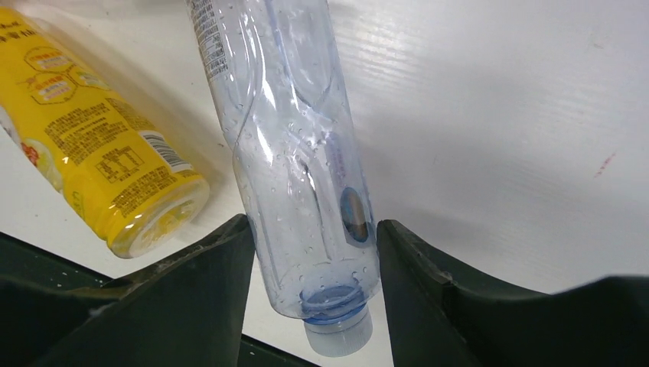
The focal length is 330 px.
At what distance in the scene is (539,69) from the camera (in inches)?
7.30

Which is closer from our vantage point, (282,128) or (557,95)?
(282,128)

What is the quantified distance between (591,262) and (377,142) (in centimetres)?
15.3

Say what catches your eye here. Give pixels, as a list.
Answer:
- clear bottle (298,154)

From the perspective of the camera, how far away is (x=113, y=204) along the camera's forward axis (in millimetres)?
175

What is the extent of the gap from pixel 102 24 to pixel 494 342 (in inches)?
11.27

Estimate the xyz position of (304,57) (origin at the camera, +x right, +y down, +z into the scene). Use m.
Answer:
(-0.006, -0.044, 0.117)

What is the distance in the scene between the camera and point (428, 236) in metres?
0.220

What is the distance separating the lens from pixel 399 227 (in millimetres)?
126

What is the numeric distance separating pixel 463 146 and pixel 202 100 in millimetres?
175

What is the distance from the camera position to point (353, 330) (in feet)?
0.431

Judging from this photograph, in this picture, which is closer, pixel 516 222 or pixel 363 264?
pixel 363 264

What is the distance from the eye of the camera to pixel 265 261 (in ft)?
0.417

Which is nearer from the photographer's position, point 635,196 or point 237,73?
point 237,73

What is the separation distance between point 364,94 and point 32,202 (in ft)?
0.956

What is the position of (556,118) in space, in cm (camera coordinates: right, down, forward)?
(13.6, -3.7, 18.9)

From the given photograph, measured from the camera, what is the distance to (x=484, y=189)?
0.676 ft

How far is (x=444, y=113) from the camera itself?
0.657 feet
